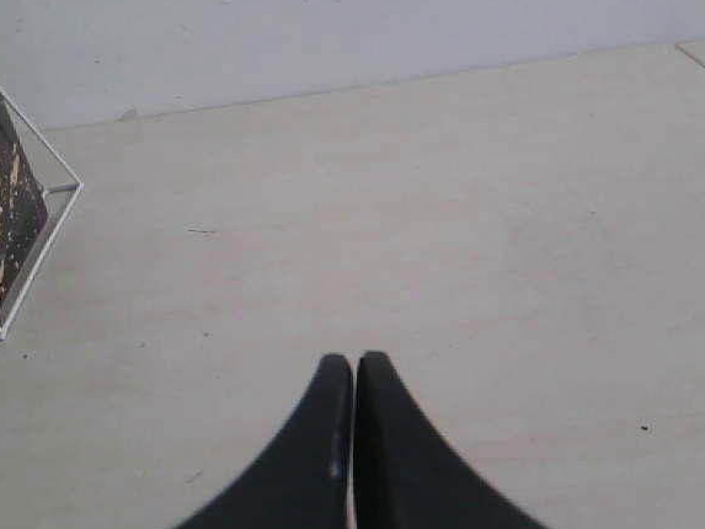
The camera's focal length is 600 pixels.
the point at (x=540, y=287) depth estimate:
368 mm
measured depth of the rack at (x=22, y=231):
462 mm
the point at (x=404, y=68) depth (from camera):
640 mm
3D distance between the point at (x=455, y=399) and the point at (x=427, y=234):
146 mm
